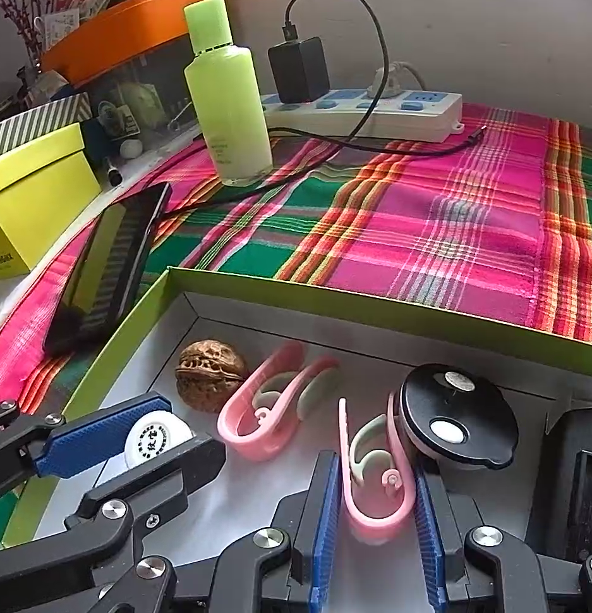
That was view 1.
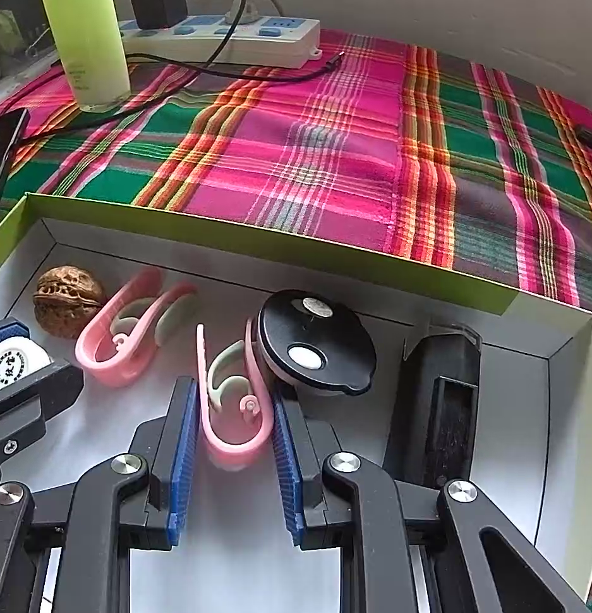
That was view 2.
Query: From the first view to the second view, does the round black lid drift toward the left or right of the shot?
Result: left
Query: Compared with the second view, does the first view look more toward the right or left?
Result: left
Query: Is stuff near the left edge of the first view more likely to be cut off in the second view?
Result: yes
